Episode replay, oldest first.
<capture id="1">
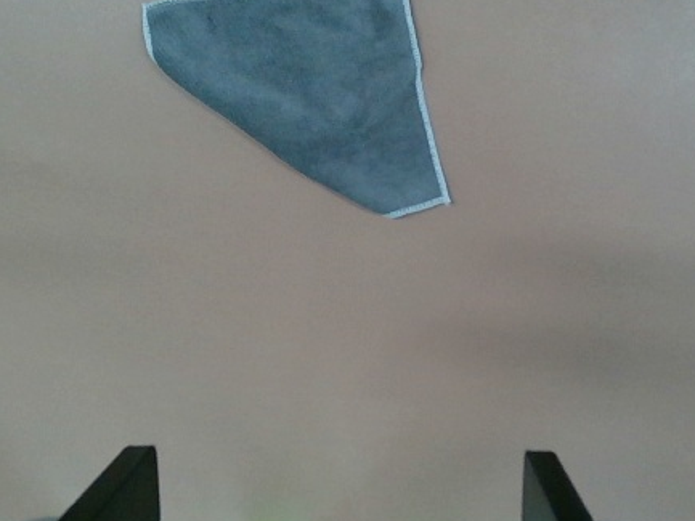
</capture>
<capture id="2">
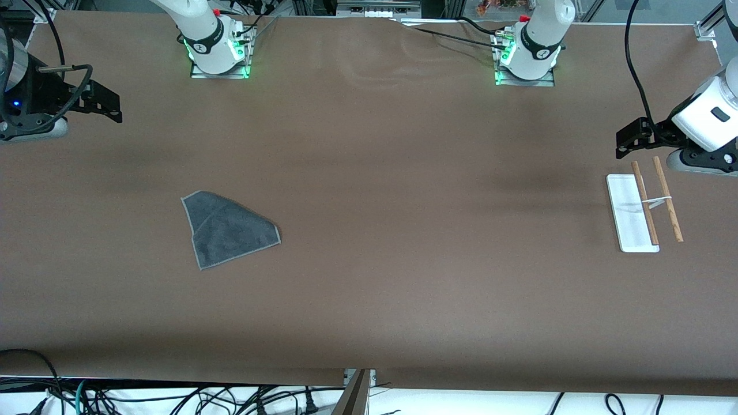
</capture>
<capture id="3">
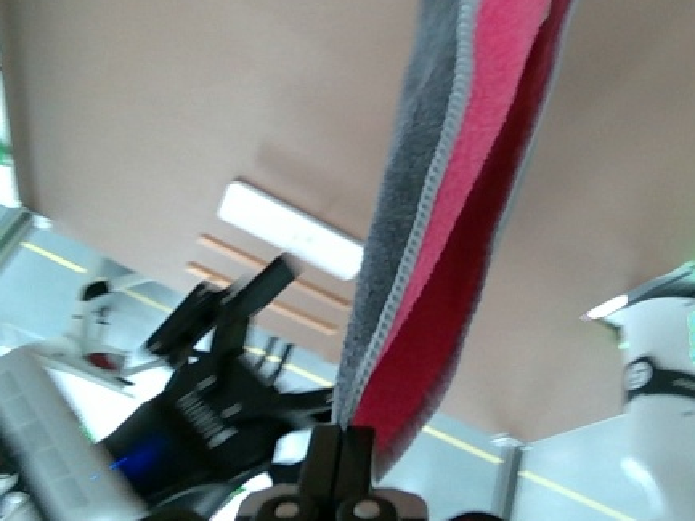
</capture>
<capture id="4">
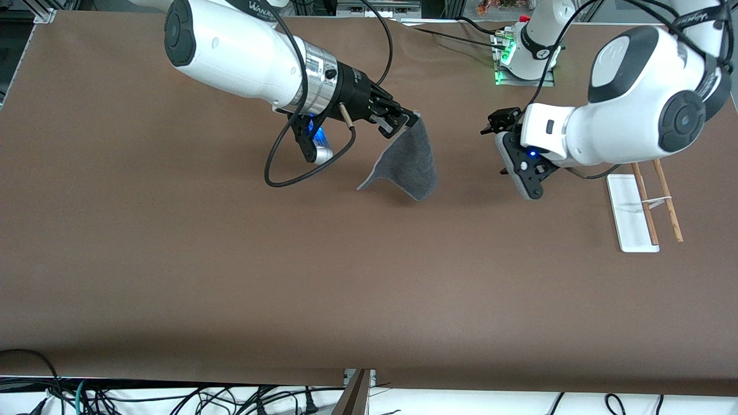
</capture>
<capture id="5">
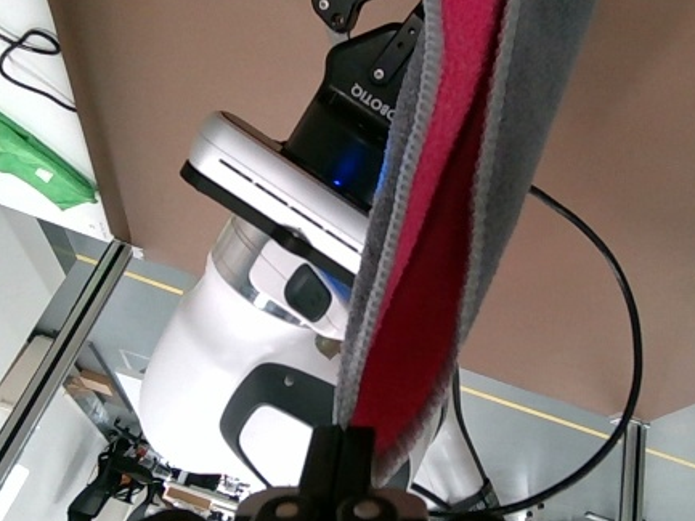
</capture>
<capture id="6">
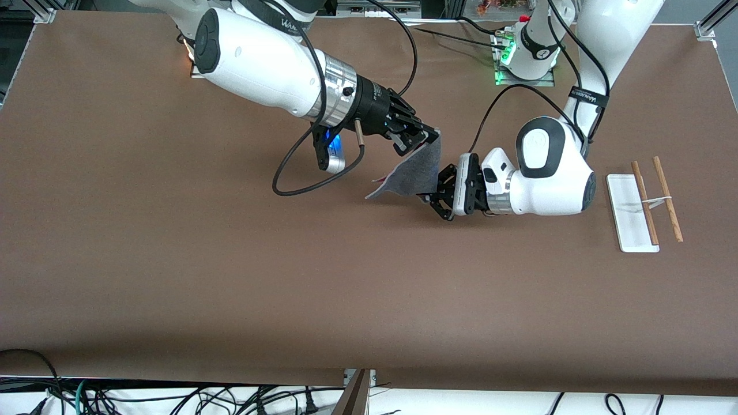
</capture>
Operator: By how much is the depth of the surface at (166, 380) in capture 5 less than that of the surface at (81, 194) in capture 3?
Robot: 775 millimetres
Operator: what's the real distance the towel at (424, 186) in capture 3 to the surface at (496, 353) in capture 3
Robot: approximately 1004 millimetres
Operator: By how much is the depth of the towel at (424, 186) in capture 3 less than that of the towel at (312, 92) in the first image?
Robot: 413 millimetres
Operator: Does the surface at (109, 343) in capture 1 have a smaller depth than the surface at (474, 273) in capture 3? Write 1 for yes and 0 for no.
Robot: 0
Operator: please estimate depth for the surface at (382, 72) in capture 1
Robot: approximately 564 millimetres
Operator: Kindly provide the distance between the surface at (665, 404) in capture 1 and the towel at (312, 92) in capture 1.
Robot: approximately 496 millimetres
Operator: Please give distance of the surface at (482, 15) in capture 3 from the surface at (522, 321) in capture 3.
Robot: approximately 887 millimetres
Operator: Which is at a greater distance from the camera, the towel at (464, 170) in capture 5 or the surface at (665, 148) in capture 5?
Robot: the surface at (665, 148) in capture 5
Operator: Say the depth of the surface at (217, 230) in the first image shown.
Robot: approximately 620 millimetres
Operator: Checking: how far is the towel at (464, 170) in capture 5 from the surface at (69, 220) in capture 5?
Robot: approximately 1270 millimetres
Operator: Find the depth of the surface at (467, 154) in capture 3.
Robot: approximately 162 millimetres
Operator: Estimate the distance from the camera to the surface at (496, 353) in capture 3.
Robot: approximately 1115 millimetres
